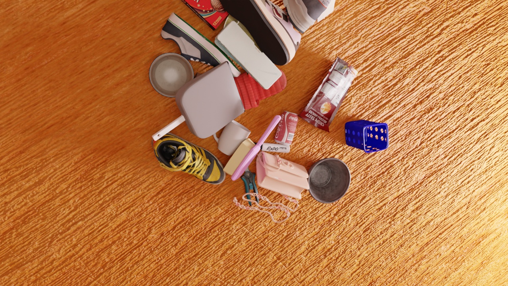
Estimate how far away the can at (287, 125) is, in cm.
109.3
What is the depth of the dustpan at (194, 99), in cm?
94.4
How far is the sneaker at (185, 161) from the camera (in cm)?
100.3
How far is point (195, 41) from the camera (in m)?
0.95
